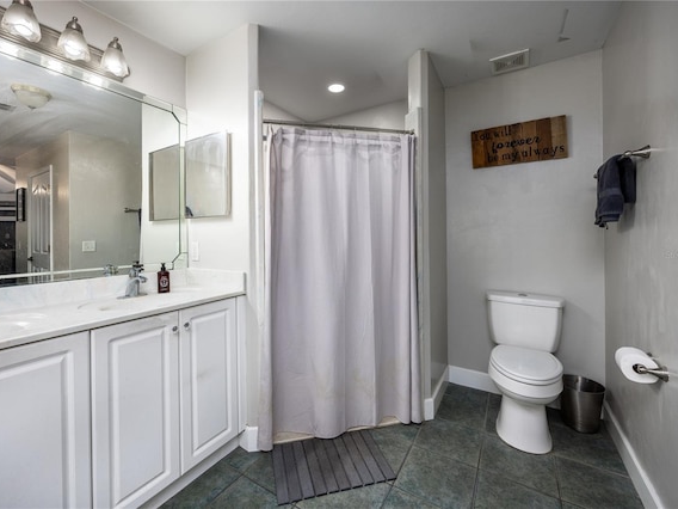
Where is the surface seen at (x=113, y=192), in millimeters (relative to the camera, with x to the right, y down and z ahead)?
(-1288, -349, 1618)

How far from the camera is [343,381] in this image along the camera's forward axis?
1819mm

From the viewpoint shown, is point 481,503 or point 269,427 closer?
point 481,503

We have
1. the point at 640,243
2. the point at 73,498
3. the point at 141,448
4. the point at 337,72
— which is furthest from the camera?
the point at 337,72

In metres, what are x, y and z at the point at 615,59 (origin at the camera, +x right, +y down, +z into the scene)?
(1.60, -1.13, 1.79)

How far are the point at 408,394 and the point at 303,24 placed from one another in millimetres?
2356

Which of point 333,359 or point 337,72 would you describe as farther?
point 337,72

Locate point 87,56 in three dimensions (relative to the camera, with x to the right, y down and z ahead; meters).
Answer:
(-1.25, -0.98, 1.41)

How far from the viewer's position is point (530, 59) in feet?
6.95

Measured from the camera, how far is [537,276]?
2236 mm

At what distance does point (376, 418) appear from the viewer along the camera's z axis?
1886 mm

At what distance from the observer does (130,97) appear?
1662 mm

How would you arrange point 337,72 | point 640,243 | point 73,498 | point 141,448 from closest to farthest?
point 73,498
point 141,448
point 640,243
point 337,72

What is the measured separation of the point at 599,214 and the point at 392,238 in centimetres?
110

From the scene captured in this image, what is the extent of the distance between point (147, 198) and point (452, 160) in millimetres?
2293

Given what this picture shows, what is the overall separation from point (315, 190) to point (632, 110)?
1.68 m

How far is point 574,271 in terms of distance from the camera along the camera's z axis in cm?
213

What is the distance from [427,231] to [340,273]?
706mm

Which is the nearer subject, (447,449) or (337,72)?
(447,449)

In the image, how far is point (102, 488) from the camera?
1.07 m

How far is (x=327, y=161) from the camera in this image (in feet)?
5.80

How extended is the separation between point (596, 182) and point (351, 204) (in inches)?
65.9

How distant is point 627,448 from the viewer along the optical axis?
163 cm
